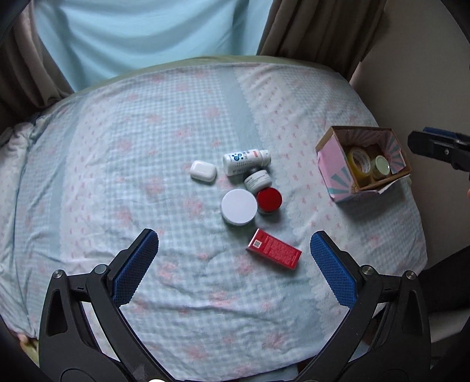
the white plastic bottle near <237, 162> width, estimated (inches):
1.6
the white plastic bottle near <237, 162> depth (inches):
15.2
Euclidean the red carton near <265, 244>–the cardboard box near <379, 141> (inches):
21.7
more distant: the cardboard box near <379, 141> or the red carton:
cardboard box
